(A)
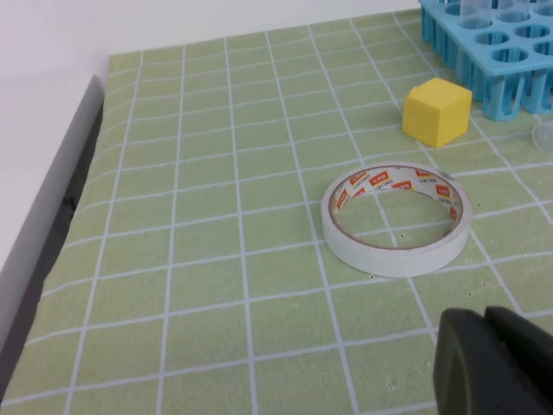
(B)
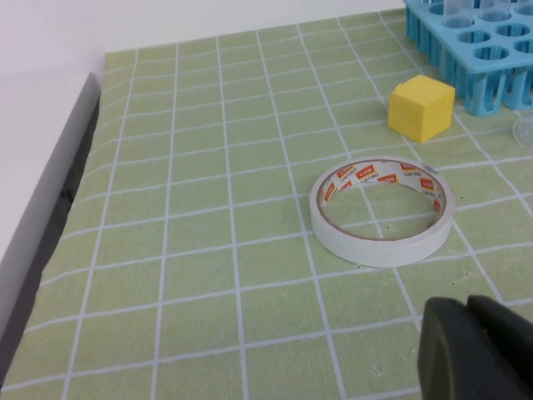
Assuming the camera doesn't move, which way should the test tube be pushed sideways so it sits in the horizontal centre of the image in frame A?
left
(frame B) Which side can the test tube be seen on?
right
